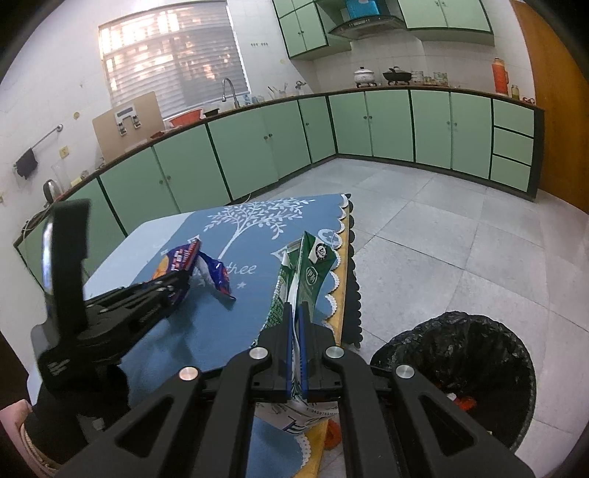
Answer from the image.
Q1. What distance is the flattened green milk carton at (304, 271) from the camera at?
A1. 14.3 cm

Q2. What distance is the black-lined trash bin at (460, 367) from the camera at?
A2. 33.0 cm

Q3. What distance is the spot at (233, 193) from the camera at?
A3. 177.5 cm

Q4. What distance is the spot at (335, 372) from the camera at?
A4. 7.2 cm

